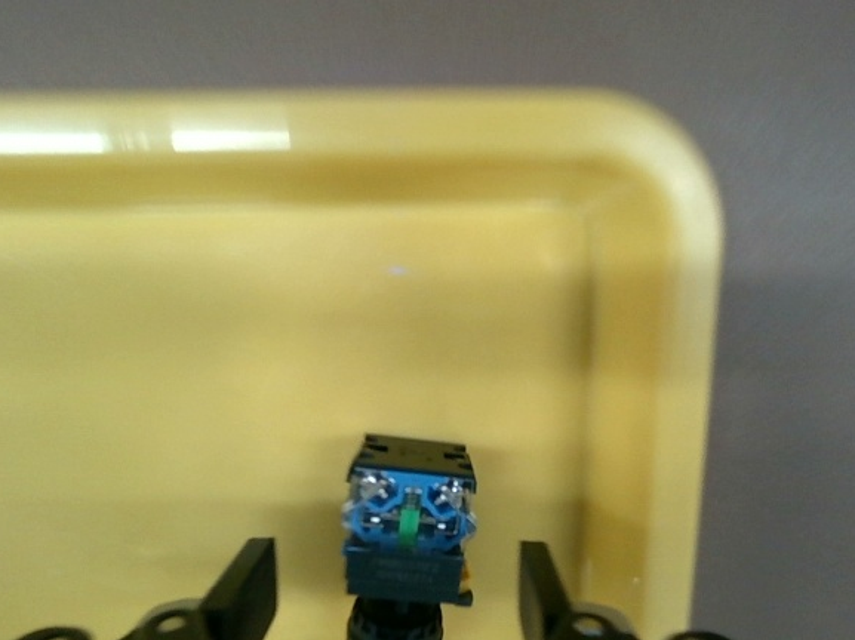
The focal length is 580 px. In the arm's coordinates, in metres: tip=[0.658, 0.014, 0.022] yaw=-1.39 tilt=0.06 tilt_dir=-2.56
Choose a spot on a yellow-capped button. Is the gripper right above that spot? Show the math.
Yellow-capped button: pixel (405, 548)
Going straight down, the gripper lands at: (401, 566)
Offset right in the image ≈ 0.001 m
Offset up in the image ≈ 0.008 m
Image right, in the arm's axes = (cos(yaw), sin(yaw)) = (cos(-1.39), sin(-1.39)) = (0.180, -0.984)
Image up, in the arm's axes = (-sin(yaw), cos(yaw)) = (0.984, 0.180)
Move = offset right × image right + offset up × image up = 0.001 × (0.180, -0.984) + 0.008 × (0.984, 0.180) = (0.008, 0.000) m
New position = tip + move = (0.658, 0.014) + (0.008, 0.000) = (0.666, 0.014) m
Length of the move = √(0.008² + 0.000²) = 0.008 m
Lined up (within 0.02 m)? 0.008 < 0.02, so yes
